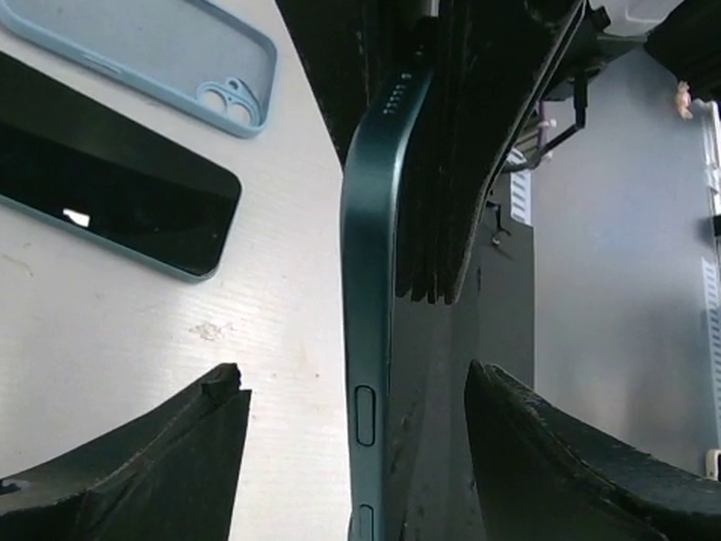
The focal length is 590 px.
Question: Tell me how far into the scene pixel (718, 428) sits, measured from the camera. (in centimeters) A rough figure will do.
Answer: 66 cm

Question: Quick one: depth of pixel (247, 244)? (in centimeters) A rough figure will do.
Answer: 35 cm

Question: Tell which is farther away: pixel (191, 490) or pixel (102, 390).
Answer: pixel (102, 390)

Question: In this photo, does pixel (272, 342) lie less than 50 cm from the point the shot was taken from?
Answer: yes

